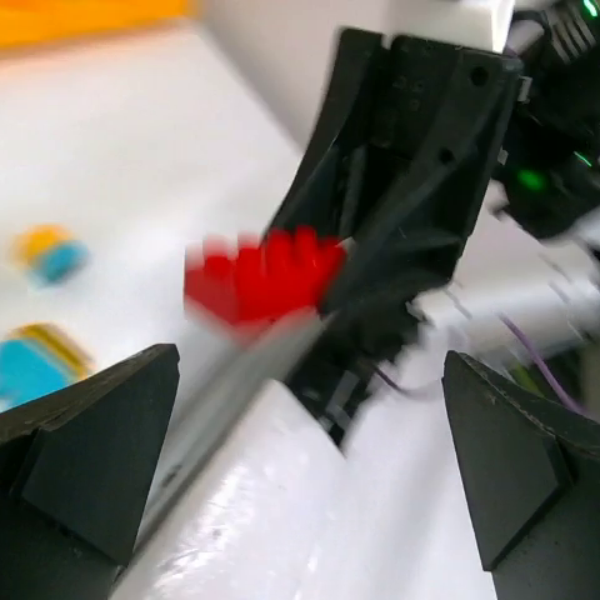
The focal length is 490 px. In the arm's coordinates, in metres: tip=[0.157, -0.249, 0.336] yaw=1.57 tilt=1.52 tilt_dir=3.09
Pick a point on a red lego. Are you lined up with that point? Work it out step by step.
Red lego: at (275, 278)
Going straight down, the gripper lands at: (20, 521)
Offset right in the picture ≈ -0.003 m
Offset up in the picture ≈ 0.039 m
Picture right, in the arm's axes = (cos(yaw), sin(yaw)) = (cos(1.57), sin(1.57)) = (0.001, 1.000)
Picture up, in the arm's axes = (-sin(yaw), cos(yaw)) = (-1.000, 0.001)
Move = offset right × picture right + offset up × picture up = -0.003 × (0.001, 1.000) + 0.039 × (-1.000, 0.001) = (-0.039, -0.003) m
Target = tip + move = (0.157, -0.249) + (-0.039, -0.003) = (0.118, -0.252) m
Length of the move = √((-0.039)² + (-0.003)²) = 0.039 m
Lined up (within 0.02 m)? 0.039 ≥ 0.02, so no
